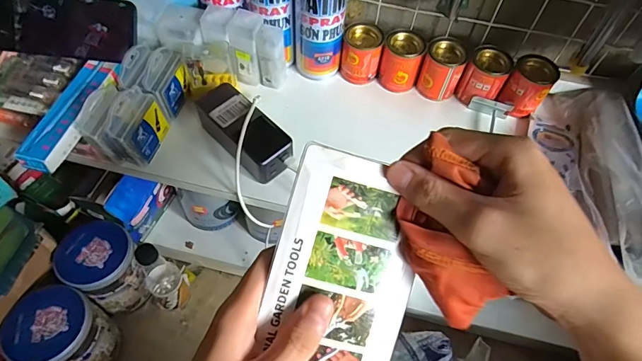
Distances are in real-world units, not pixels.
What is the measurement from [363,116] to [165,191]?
1.390 feet

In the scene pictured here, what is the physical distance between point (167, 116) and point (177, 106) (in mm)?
20

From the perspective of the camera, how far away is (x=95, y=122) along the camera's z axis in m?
0.483

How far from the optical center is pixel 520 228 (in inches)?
8.04

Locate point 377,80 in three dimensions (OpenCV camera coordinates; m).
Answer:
(0.084, -0.148, 0.597)

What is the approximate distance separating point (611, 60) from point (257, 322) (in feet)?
1.986

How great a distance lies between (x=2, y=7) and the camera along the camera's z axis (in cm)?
48.1

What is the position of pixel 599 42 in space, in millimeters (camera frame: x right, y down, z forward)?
(337, -167, 488)

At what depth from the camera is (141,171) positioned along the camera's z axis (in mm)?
509

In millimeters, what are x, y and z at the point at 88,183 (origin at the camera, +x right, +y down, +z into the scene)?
(-391, 5, 681)

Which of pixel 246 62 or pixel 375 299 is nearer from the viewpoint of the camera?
pixel 375 299

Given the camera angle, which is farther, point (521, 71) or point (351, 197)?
point (521, 71)

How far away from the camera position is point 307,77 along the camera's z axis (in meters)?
0.596

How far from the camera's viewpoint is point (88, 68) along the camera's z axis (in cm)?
51.1

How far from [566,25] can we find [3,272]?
0.841m

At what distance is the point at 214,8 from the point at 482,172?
428 millimetres

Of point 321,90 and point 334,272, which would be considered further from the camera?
point 321,90

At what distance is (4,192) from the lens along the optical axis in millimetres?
512

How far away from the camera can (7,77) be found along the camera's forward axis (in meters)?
0.508

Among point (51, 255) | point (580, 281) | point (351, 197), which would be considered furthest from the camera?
point (51, 255)

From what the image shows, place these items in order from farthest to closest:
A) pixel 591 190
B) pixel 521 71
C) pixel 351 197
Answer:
pixel 521 71, pixel 591 190, pixel 351 197

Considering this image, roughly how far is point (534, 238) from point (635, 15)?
481 millimetres

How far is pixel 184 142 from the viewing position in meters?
0.524
